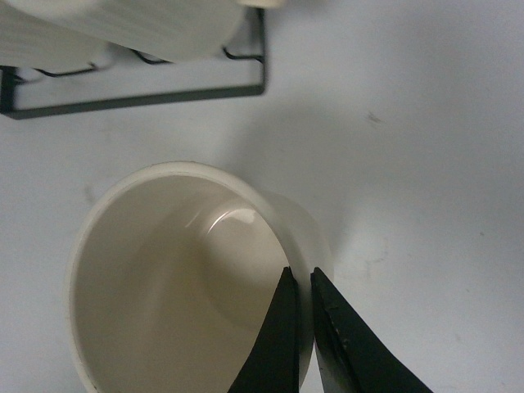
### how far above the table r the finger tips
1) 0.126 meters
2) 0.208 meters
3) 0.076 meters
1

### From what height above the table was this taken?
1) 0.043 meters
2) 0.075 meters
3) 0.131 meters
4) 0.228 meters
4

